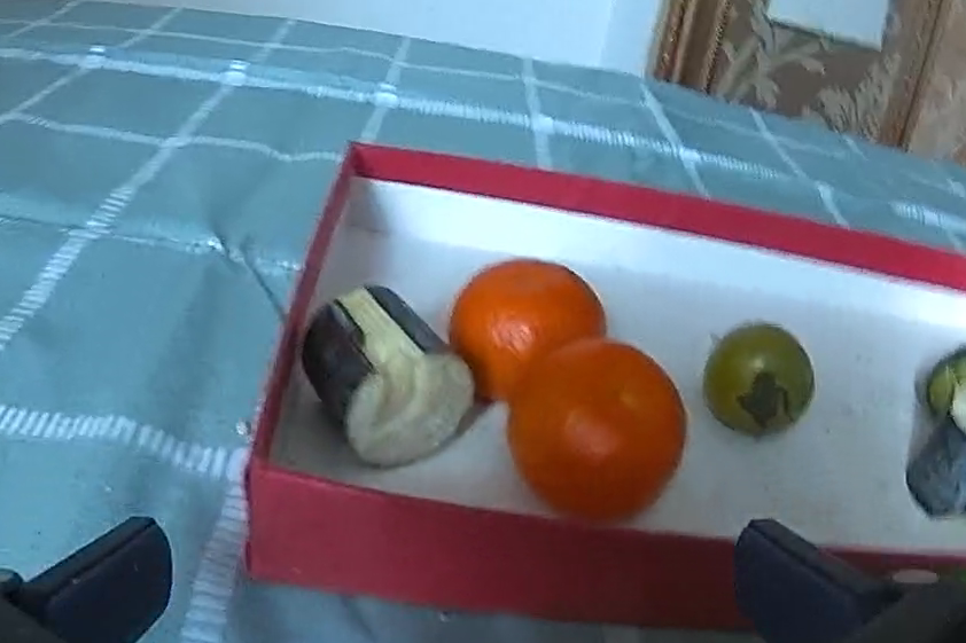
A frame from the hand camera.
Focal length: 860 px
1. The eggplant chunk wider than 50 millimetres?
no
2. Up or down in the image: which way must the red box at (478, 550) move to reach the eggplant chunk?
up
3. With fingers that open to 20 millimetres, is the green tomato at (760, 378) narrow enough for the gripper to close around it?
no
4. The green tomato at (760, 378) is the target. Which way does the eggplant chunk have to move in the image to reach it, right or left?
right
5. In the image, does the green tomato at (760, 378) appear up or down from the red box at (478, 550)?
up
6. Horizontal position check: is the green tomato at (760, 378) right or left of the red box at (478, 550) in the image?
right
